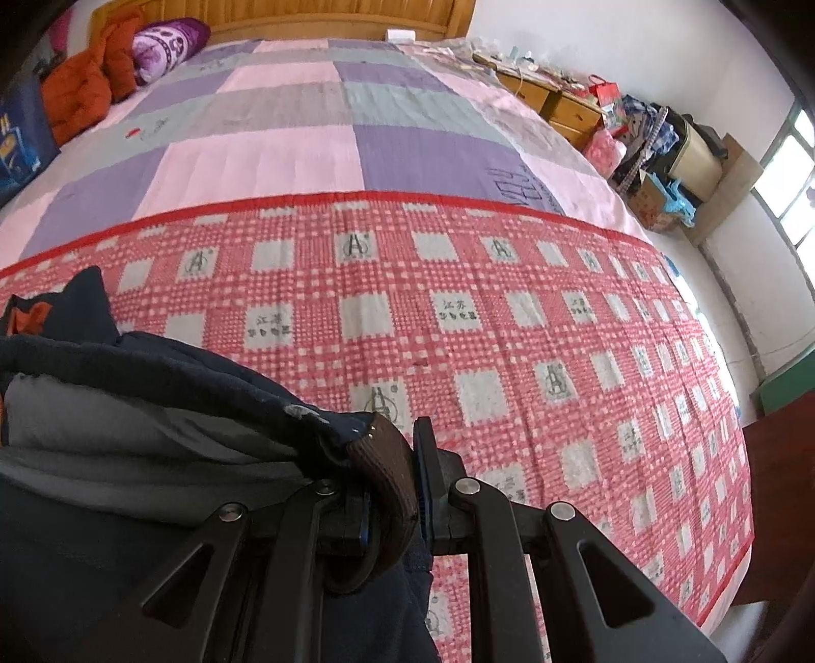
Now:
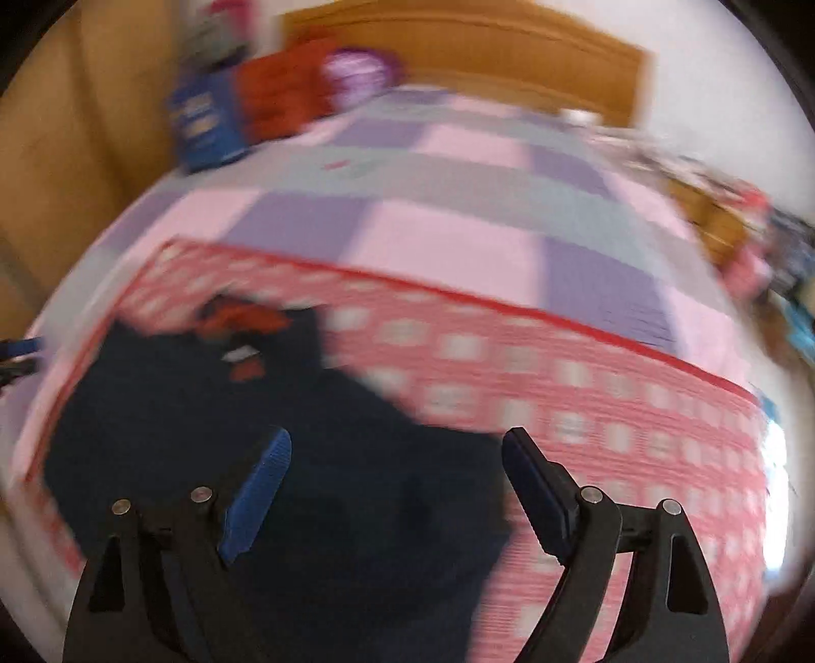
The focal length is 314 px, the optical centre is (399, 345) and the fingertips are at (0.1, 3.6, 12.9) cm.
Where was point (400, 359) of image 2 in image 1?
[202, 292]
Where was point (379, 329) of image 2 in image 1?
[176, 268]
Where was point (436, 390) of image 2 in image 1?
[254, 314]
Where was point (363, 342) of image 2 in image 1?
[158, 290]
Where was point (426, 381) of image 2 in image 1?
[239, 307]
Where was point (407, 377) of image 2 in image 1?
[212, 310]
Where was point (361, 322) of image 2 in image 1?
[153, 270]
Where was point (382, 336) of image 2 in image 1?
[179, 274]
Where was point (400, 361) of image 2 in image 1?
[202, 295]
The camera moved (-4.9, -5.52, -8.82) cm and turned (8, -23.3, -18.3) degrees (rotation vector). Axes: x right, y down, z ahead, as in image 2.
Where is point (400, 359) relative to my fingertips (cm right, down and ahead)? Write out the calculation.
In image 1: (202, 292)
Lens distortion: too large to triangulate
Depth ≈ 34.8 cm
Right of the camera = (x - centre x) · depth / focal length = (400 - 399) · 34.8 / 314 = 0.1 cm
Down from the camera = (y - centre y) · depth / focal length = (359 - 345) · 34.8 / 314 = 1.6 cm
Offset = (right, down, depth) - fingertips = (0.1, 1.6, 34.8) - (0.1, 3.6, 12.9) = (0.0, -2.0, 21.9) cm
If I closed now, would that point be between the fingertips? no
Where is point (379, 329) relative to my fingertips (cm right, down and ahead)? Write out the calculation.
In image 1: (176, 268)
Lens distortion: too large to triangulate
Depth ≈ 37.2 cm
Right of the camera = (x - centre x) · depth / focal length = (379 - 399) · 37.2 / 314 = -2.4 cm
Down from the camera = (y - centre y) · depth / focal length = (329 - 345) · 37.2 / 314 = -1.9 cm
Offset = (right, down, depth) - fingertips = (-2.4, -1.9, 37.2) - (0.1, 3.6, 12.9) = (-2.5, -5.5, 24.3) cm
If I closed now, would that point be between the fingertips? no
